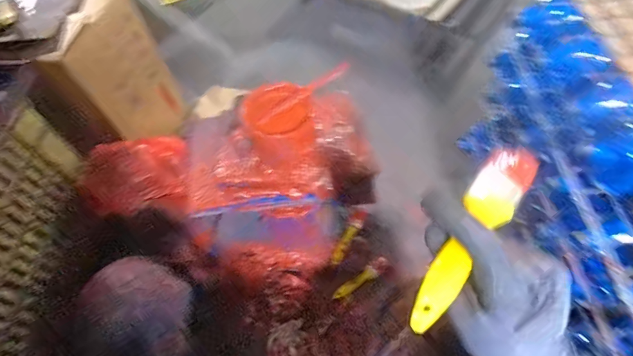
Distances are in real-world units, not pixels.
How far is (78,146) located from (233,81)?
111.3cm

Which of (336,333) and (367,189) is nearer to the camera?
(367,189)

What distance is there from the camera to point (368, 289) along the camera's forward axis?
2.838 ft

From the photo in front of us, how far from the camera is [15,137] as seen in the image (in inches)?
26.11

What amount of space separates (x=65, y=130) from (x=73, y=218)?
203 mm

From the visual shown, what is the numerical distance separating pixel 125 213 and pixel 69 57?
0.36 m

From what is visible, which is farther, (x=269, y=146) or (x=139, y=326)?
(x=139, y=326)

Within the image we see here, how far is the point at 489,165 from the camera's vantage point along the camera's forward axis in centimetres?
28.4

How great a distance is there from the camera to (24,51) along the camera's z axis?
2.549 ft

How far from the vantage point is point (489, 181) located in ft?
0.92

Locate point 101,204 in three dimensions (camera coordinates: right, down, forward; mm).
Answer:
(-501, 61, 836)

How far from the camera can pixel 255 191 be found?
73.0 centimetres

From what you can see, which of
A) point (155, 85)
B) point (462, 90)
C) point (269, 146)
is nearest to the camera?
point (269, 146)

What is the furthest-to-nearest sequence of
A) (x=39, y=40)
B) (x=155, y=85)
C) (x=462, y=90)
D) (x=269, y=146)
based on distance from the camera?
(x=462, y=90) → (x=155, y=85) → (x=39, y=40) → (x=269, y=146)

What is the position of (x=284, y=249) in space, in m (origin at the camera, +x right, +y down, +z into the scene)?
(-0.082, 0.179, 0.902)

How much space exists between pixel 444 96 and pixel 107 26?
44.90 inches

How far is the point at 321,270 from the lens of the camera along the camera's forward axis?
0.87 metres

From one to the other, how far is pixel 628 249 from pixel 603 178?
91mm

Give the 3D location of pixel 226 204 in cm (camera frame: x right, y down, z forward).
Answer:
(-18.7, 5.5, 74.0)

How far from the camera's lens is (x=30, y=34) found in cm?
82.7

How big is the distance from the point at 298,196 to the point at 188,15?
1.82m

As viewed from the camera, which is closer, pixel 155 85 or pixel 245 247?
pixel 245 247

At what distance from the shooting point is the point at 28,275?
0.70 meters
